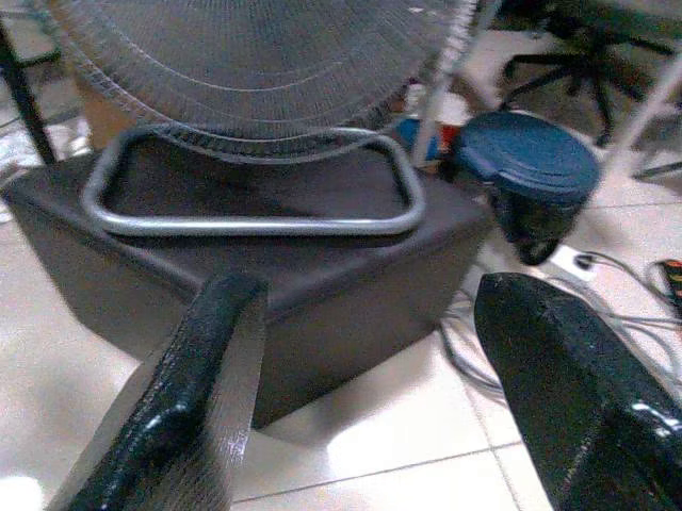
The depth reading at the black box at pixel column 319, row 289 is 20 inches.
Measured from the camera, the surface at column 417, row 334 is 31 inches away.
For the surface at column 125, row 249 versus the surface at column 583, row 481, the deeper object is the surface at column 125, row 249.
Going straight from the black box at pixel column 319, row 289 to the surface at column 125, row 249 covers 9 inches.
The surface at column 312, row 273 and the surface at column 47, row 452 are 20 inches apart.
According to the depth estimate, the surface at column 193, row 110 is 18 inches from the camera.
